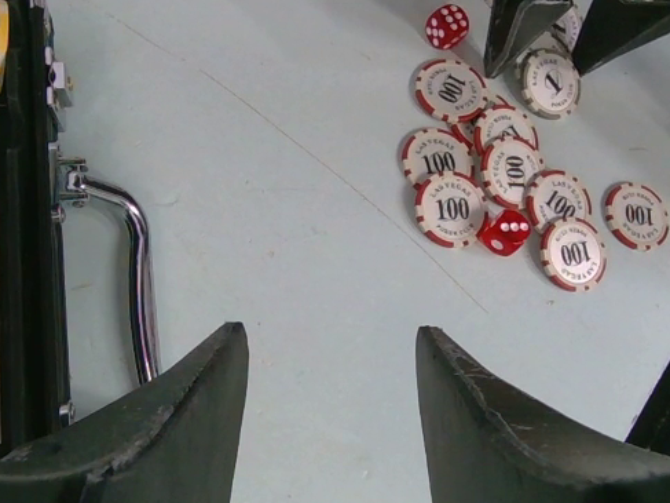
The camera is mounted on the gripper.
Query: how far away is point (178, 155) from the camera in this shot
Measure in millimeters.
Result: 283 mm
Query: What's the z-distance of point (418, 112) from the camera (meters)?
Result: 0.322 m
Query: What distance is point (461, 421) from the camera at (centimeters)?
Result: 9.4 cm
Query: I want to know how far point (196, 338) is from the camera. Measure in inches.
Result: 10.2 in
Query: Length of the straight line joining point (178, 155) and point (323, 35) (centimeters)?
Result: 10.6 cm
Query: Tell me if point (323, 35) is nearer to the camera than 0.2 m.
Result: no
